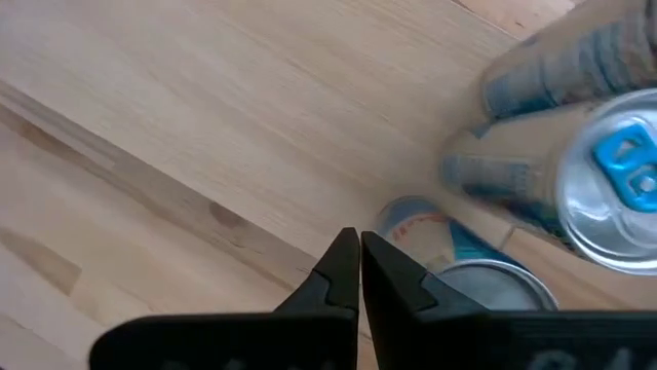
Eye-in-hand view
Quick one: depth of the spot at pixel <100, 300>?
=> 12.1 inches
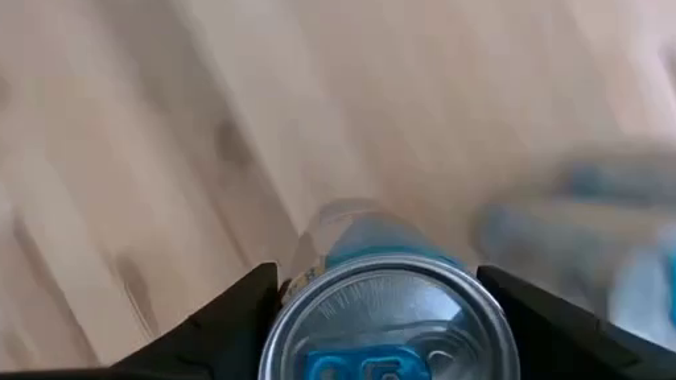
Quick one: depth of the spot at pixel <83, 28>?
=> 11.6 inches
